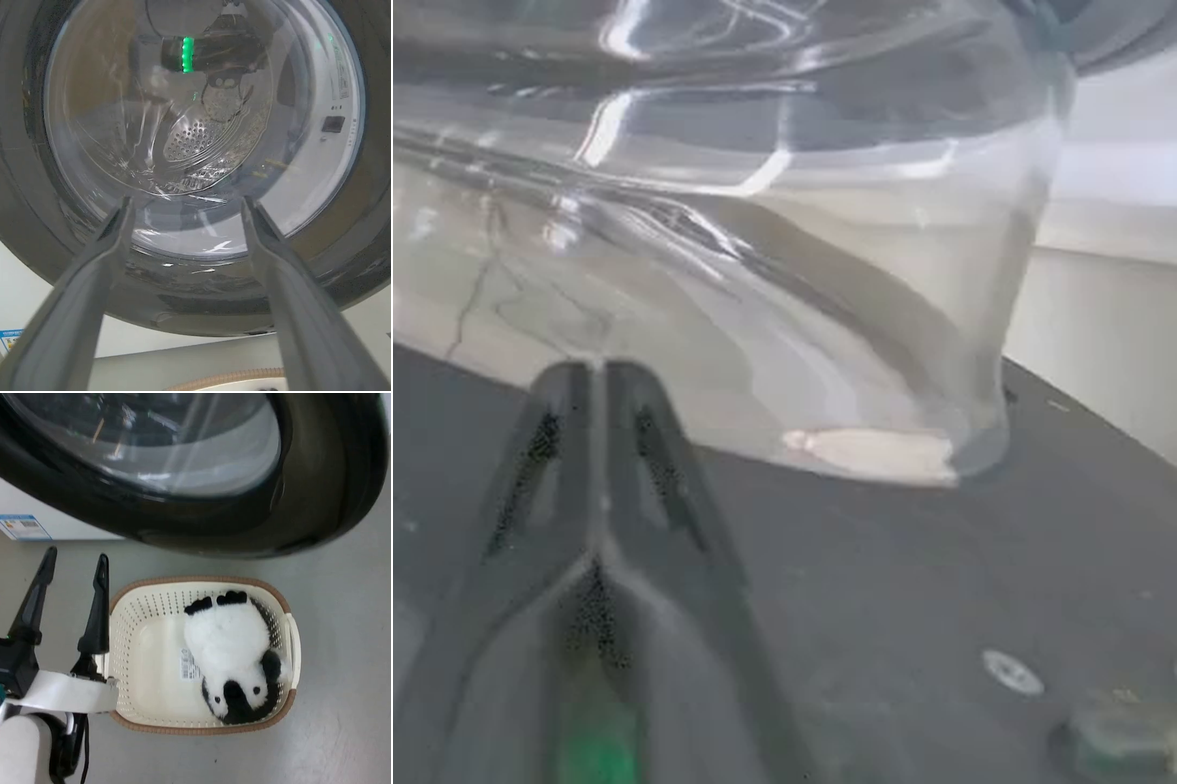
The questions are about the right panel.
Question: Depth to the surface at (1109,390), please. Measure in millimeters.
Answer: 661 millimeters

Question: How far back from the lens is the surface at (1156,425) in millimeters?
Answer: 645 millimeters

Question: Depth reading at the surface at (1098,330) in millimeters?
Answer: 663 millimeters

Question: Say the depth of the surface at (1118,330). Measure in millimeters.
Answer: 657 millimeters

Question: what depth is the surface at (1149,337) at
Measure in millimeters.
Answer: 647 millimeters

